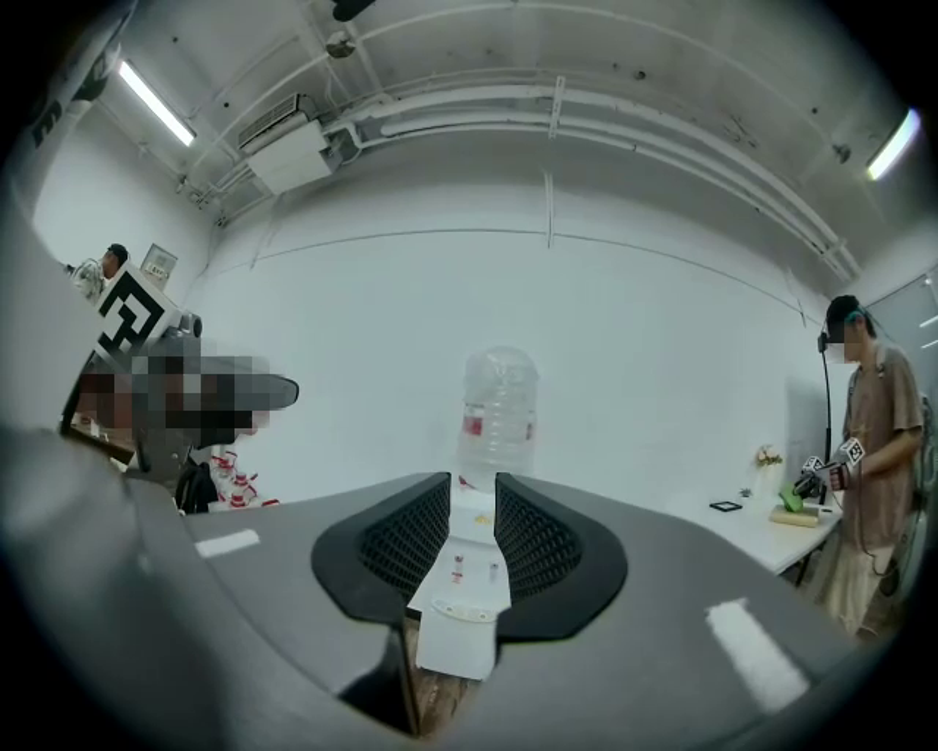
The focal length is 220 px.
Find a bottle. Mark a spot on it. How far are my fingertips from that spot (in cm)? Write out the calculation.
Where the fingertips would meet: at (447, 468), depth ~ 10.7 cm
Bottle: at (496, 436), depth ~ 64.4 cm
Ahead = object depth - fingertip depth = 64.4 - 10.7 = 53.7 cm
Right of the fingertips ~ 11.3 cm
Down from the fingertips ~ 16.4 cm
Straight-line distance = sqrt(ahead**2 + right**2 + down**2) = sqrt(53.7**2 + 11.3**2 + 16.4**2) = 57.3 cm
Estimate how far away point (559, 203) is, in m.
1.085
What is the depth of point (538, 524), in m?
0.071
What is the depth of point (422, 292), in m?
1.086
